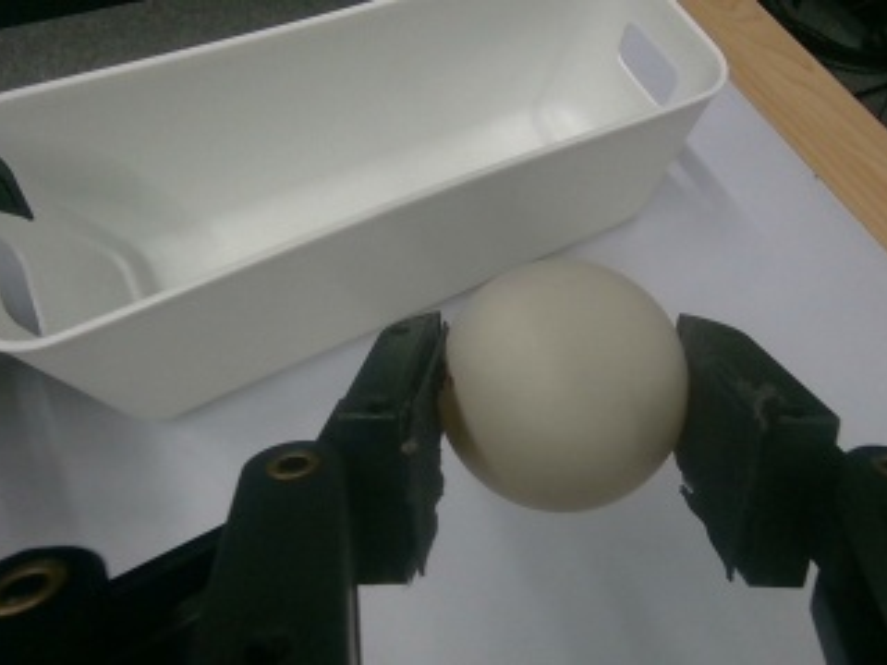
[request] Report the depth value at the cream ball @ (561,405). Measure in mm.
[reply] about 85 millimetres
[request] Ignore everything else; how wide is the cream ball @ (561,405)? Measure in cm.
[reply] about 3.6 centimetres
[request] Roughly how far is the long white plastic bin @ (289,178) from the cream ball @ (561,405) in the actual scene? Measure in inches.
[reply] about 9.8 inches
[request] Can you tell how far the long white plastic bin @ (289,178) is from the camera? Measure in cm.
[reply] about 29.1 centimetres
